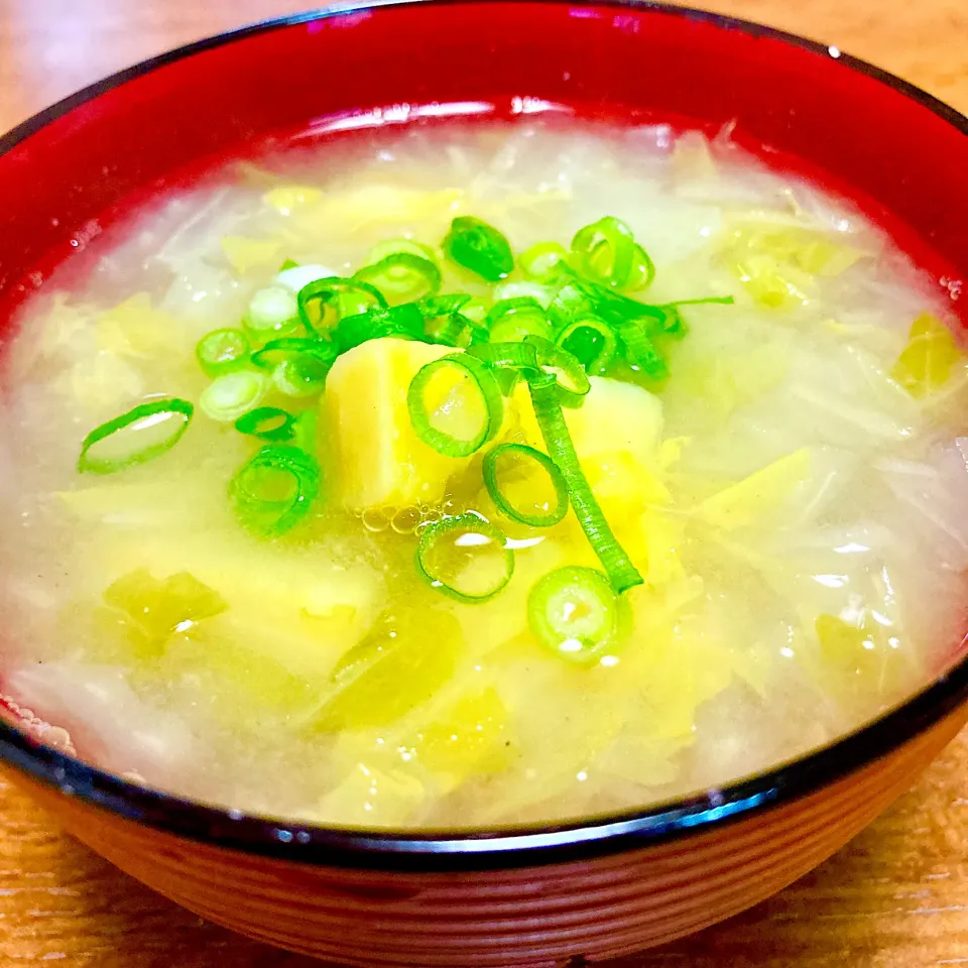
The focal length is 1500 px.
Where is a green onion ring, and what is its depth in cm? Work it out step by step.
Location: (133, 428)
Edges: (78, 465), (193, 406)
Span in the image = sqrt((193 - 78)**2 + (465 - 406)**2) = 129 px
Actual span ~ 1.5 cm
Distance = focal length * actual span / span in the image = 1500 * 1.5 / 129 = 17.4 cm
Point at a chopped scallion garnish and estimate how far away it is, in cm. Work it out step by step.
Location: (579, 485)
Edges: (532, 380), (625, 588)
Span in the image = sqrt((625 - 532)**2 + (588 - 380)**2) = 228 px
Actual span ~ 2.3 cm
Distance = focal length * actual span / span in the image = 1500 * 2.3 / 228 = 15.1 cm
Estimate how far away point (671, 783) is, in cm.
13.9
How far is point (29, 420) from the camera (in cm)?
17.4
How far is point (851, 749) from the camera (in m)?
0.12
